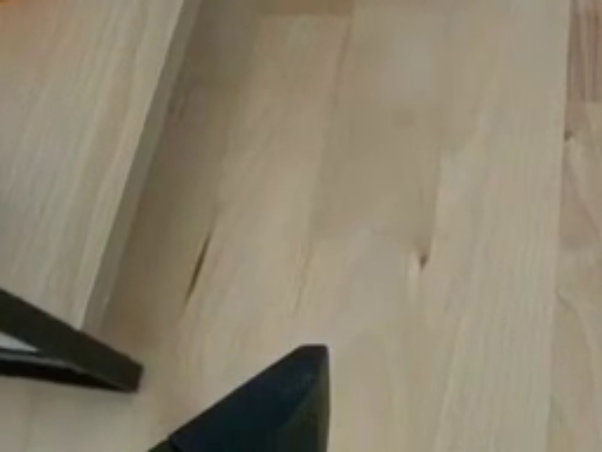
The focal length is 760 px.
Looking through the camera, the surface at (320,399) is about 9.7 cm away.
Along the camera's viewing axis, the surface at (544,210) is 28.2 cm out.
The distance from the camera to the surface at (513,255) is 27.7 cm.
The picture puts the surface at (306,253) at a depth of 29.8 cm.
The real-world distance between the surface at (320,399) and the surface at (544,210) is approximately 20.8 cm.
